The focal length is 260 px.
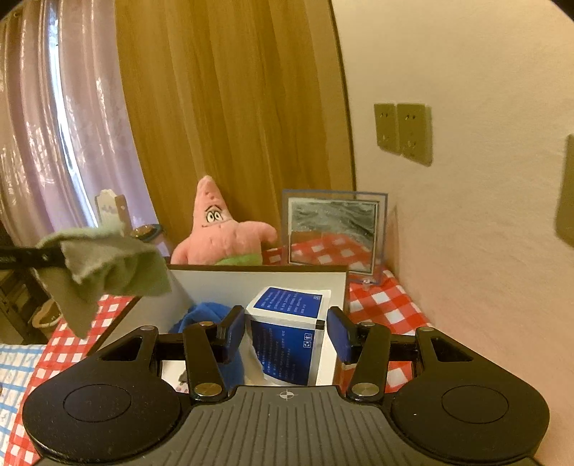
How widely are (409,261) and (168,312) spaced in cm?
47.3

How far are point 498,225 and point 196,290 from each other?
50.3 cm

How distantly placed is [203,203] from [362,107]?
40.7 centimetres

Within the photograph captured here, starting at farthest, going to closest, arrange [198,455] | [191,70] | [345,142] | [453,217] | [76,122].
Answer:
1. [76,122]
2. [345,142]
3. [191,70]
4. [453,217]
5. [198,455]

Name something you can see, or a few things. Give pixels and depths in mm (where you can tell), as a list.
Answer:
- blue cloth (202, 317)
- green cloth (107, 265)
- red checked tablecloth (380, 305): 463 mm
- pink star plush (219, 233): 530 mm

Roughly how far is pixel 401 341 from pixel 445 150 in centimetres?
31.5

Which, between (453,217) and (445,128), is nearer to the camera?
(445,128)

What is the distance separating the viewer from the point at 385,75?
37.3cm

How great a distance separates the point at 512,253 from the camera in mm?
211

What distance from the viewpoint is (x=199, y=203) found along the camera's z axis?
57.8 cm

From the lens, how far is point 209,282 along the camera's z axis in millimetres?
475

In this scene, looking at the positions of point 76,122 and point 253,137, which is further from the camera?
point 76,122

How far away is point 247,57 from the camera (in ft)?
1.572

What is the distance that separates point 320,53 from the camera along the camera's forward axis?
1.623 feet

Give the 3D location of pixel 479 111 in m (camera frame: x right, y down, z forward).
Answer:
(0.212, -0.149, 0.208)

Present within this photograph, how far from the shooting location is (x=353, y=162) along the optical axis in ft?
2.092

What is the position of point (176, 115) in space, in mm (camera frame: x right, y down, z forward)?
(-247, -298, 516)

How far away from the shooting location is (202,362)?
2.70 inches
